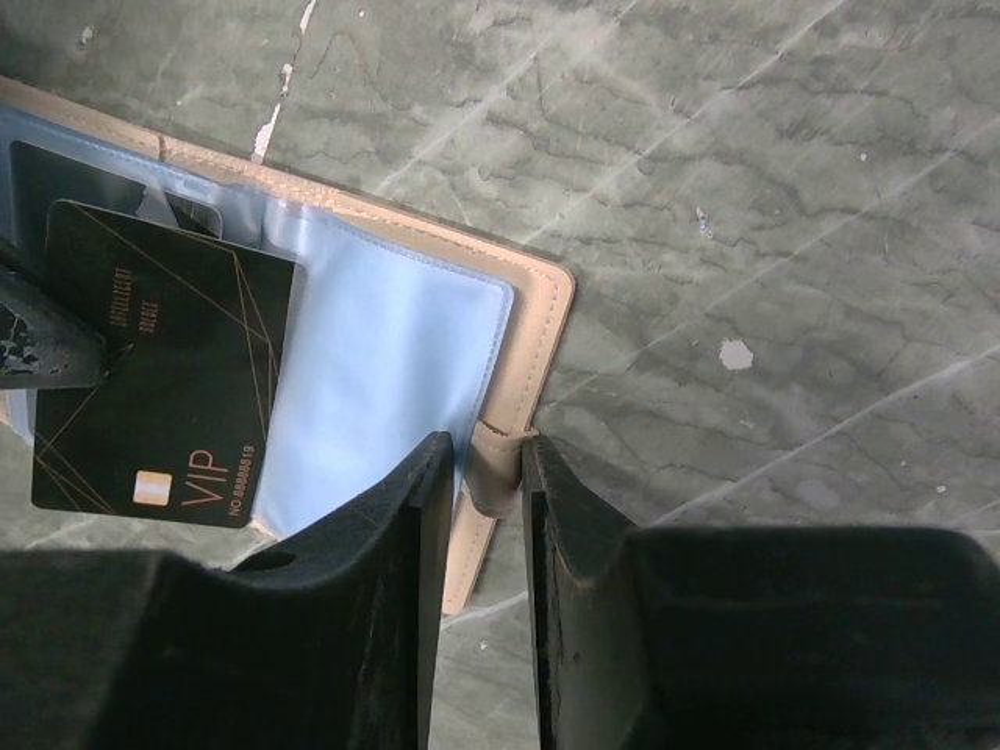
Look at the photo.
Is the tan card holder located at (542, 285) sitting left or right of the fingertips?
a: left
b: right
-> b
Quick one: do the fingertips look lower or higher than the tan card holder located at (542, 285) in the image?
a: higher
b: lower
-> b
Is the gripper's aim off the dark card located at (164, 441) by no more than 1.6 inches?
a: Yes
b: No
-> b
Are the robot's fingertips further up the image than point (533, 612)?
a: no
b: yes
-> b
